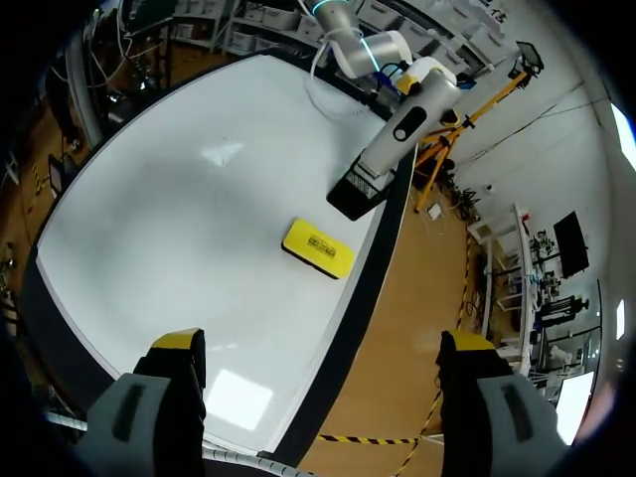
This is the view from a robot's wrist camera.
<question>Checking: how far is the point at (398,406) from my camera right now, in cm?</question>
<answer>The point at (398,406) has a depth from the camera of 109.1 centimeters.</answer>
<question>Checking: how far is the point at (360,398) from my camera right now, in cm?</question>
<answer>The point at (360,398) has a depth from the camera of 102.2 centimeters.</answer>
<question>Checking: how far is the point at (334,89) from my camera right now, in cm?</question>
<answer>The point at (334,89) has a depth from the camera of 54.0 centimeters.</answer>
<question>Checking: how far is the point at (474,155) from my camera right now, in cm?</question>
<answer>The point at (474,155) has a depth from the camera of 181.7 centimeters.</answer>
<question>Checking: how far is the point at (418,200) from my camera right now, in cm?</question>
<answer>The point at (418,200) has a depth from the camera of 181.4 centimeters.</answer>
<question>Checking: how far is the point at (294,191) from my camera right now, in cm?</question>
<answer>The point at (294,191) has a depth from the camera of 35.8 centimeters.</answer>
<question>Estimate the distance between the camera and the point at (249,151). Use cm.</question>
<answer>Relative to the camera, the point at (249,151) sits at a depth of 34.7 centimeters.</answer>
